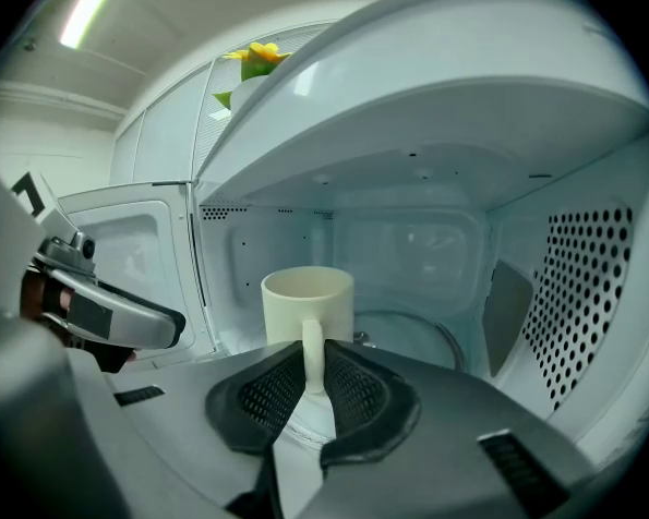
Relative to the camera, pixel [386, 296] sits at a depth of 0.30 metres.
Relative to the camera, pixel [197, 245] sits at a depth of 0.17 metres.
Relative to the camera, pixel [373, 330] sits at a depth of 0.21 metres.
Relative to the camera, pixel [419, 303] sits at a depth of 0.26 metres.
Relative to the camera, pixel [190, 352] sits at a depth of 0.17 metres.
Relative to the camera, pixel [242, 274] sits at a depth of 0.24 metres.
